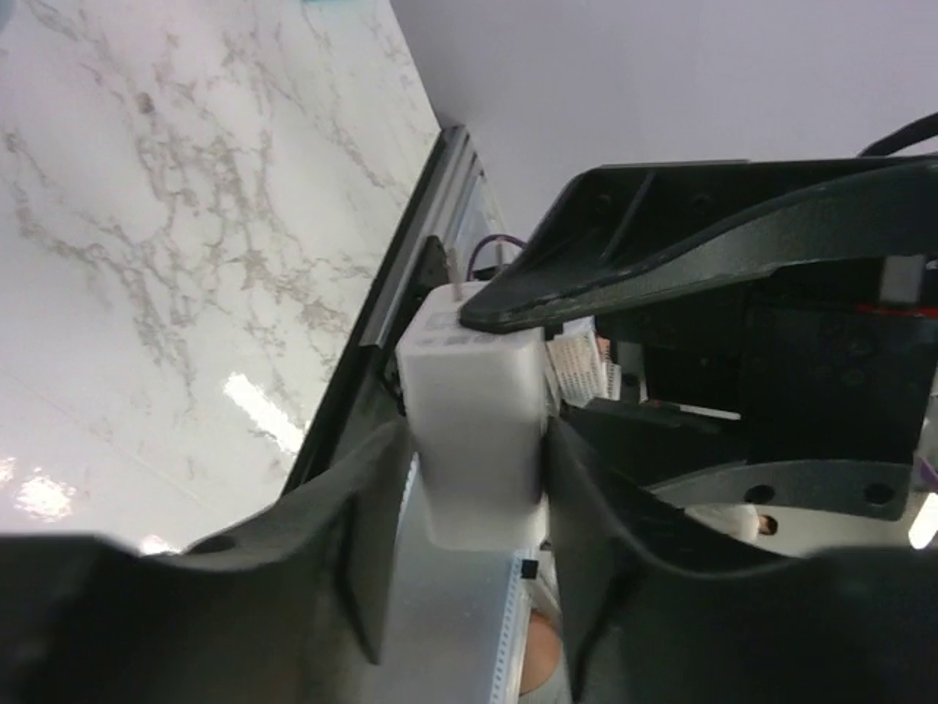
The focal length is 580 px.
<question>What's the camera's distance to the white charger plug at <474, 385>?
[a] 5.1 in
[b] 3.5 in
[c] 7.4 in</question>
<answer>[a]</answer>
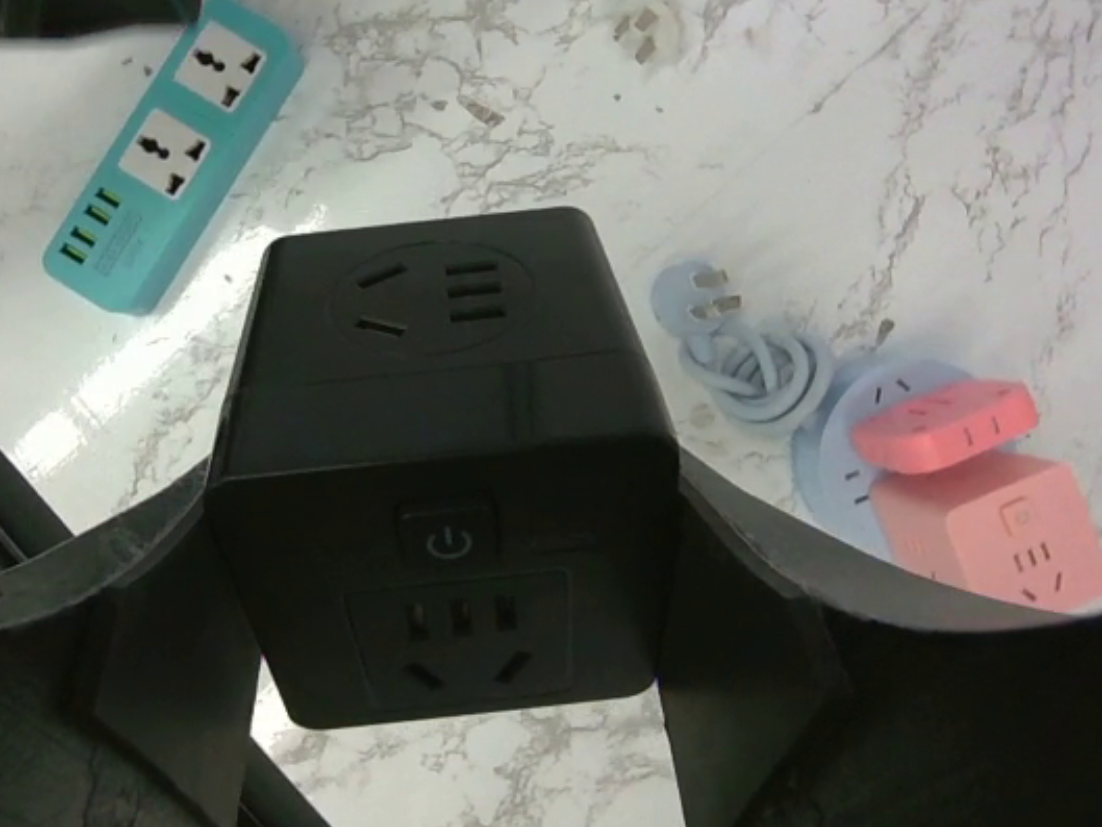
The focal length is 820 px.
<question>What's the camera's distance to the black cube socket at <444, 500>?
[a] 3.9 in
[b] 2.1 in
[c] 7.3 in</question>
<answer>[a]</answer>
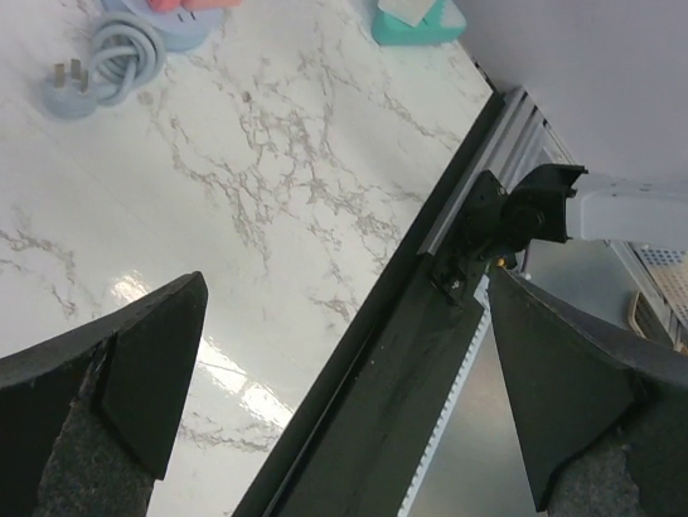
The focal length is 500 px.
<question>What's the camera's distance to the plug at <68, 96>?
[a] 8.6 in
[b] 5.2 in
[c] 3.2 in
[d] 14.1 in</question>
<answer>[d]</answer>
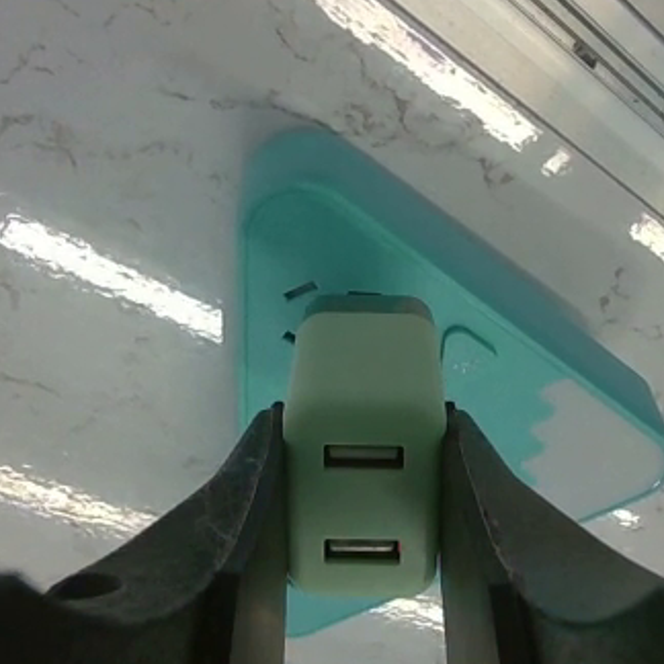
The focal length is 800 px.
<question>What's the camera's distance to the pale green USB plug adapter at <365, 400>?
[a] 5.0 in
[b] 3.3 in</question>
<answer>[a]</answer>
